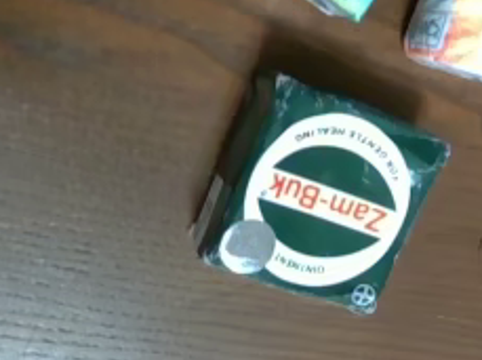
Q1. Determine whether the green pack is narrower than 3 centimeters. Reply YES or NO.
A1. NO

